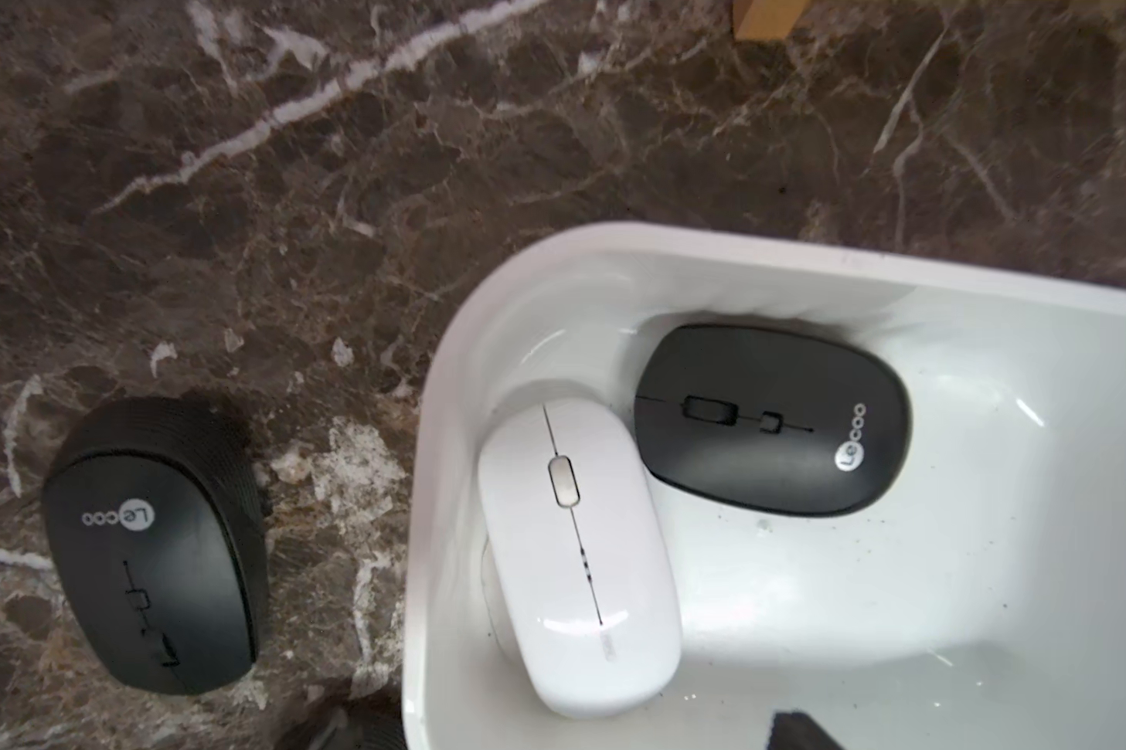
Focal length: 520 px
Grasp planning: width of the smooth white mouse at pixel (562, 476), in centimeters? Around 5.5 centimeters, I'd say.
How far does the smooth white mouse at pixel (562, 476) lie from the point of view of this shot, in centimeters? It's roughly 17.0 centimeters from the lens.
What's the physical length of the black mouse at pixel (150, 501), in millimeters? Looks like 97 millimeters.
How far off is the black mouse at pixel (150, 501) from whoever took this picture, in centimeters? Depth: 15.8 centimeters.
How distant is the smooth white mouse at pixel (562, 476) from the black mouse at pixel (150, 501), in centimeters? They're about 12.6 centimeters apart.
